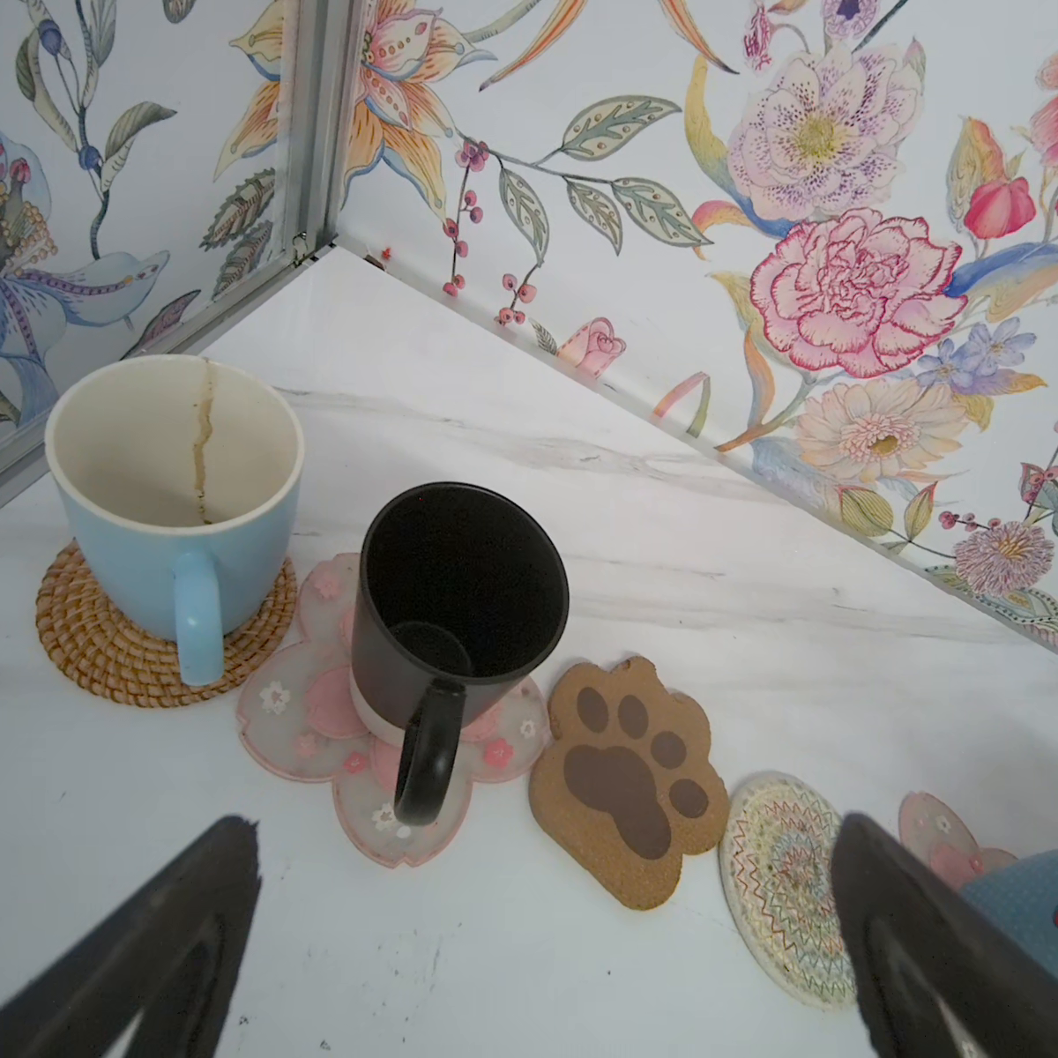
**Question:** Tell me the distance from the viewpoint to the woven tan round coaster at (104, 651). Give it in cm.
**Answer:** 27 cm

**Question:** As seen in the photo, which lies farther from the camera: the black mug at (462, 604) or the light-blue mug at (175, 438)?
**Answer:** The black mug

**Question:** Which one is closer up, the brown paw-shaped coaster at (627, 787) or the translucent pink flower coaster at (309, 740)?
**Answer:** The translucent pink flower coaster

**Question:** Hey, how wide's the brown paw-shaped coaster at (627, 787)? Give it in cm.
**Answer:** 11 cm

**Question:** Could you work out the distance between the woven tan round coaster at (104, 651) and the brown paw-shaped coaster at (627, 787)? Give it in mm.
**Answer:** 262 mm

